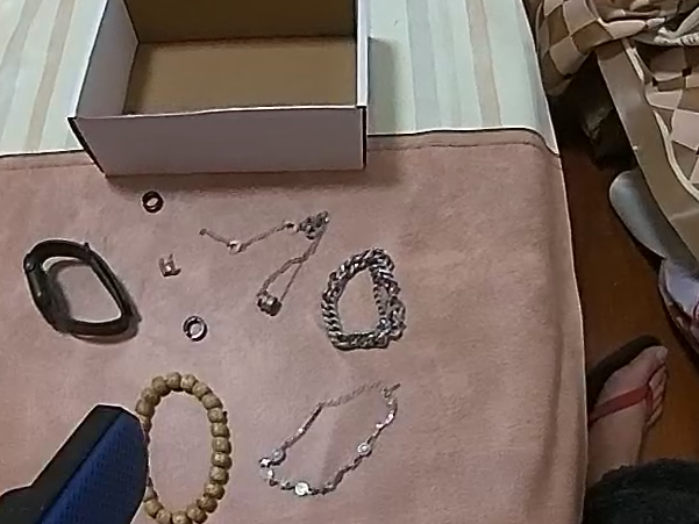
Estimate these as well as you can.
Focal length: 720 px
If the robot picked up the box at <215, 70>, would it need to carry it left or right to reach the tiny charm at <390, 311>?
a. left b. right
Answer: b.
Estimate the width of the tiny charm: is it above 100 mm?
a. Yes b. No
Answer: b.
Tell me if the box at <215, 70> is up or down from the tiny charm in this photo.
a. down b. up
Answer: b.
